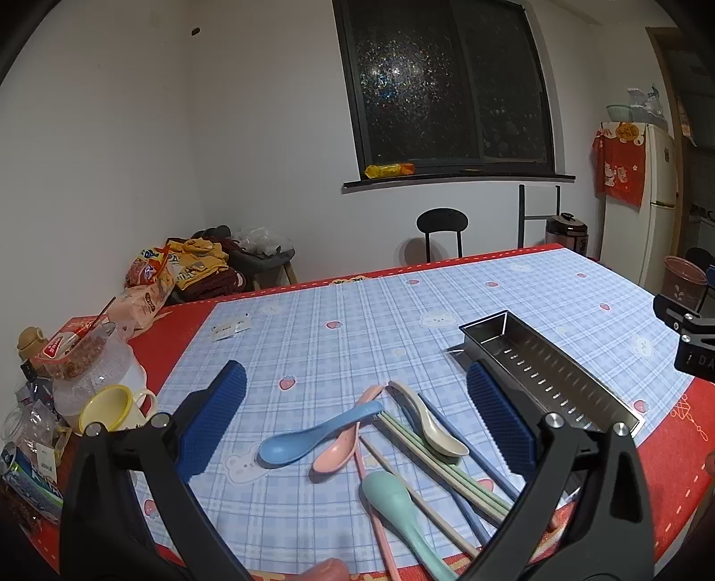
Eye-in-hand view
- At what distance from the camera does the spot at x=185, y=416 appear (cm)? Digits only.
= 6.7
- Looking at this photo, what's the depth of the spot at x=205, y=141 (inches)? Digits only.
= 43.5
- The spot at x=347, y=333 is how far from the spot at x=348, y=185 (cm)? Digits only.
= 98.6
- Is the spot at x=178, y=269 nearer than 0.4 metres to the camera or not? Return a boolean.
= false
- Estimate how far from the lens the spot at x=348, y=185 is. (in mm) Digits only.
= 1275
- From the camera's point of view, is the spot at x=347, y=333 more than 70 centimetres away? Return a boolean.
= false
